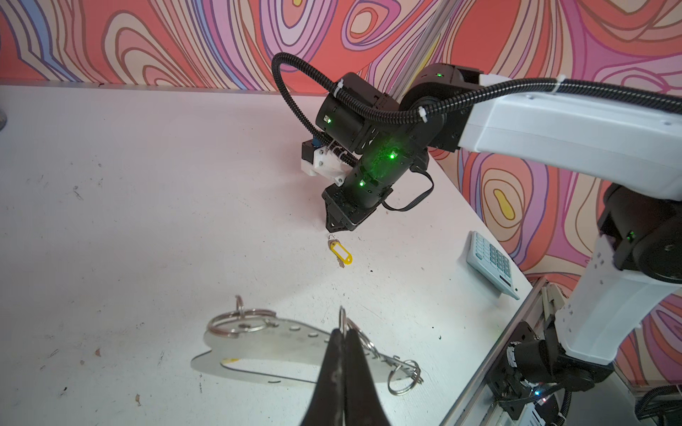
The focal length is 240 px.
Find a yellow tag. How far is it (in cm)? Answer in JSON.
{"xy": [339, 250], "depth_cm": 44.4}
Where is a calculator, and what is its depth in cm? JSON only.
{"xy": [488, 261], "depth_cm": 57.5}
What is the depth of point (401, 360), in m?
0.383
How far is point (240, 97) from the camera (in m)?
0.554
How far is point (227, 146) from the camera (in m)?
0.466
